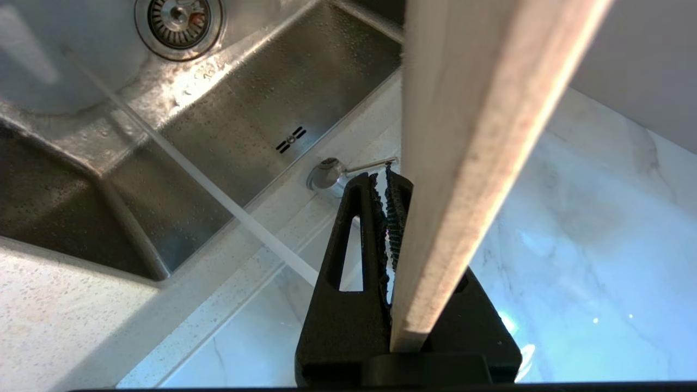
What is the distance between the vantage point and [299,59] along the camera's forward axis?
0.555 metres

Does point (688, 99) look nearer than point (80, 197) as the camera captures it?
No

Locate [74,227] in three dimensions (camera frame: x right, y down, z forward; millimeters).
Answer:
(-289, 32, 366)

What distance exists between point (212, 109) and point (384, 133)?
0.280 m

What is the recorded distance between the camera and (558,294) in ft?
1.572

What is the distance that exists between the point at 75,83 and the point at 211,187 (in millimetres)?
253

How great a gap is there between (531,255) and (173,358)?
0.531 meters

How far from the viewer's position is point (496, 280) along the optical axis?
49.3 centimetres

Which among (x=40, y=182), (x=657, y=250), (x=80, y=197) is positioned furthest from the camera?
(x=657, y=250)

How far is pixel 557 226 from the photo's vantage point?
518 mm

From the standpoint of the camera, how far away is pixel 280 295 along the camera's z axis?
19.98 inches

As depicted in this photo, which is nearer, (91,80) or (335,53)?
(91,80)

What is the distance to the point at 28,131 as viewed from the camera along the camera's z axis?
402mm

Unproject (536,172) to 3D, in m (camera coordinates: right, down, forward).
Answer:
(0.301, -0.040, 0.554)

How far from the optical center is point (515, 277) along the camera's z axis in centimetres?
49.3

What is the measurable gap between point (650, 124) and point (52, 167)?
86.5cm

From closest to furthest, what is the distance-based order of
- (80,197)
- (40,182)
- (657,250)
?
(40,182)
(80,197)
(657,250)

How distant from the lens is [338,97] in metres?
0.527

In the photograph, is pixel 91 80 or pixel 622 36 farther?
pixel 622 36

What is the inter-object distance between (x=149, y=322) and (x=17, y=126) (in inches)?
10.78

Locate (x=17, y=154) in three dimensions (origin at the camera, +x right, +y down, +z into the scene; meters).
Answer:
(-0.359, -0.046, 0.376)

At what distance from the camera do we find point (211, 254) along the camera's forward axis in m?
0.460

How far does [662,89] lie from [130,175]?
2.610 ft
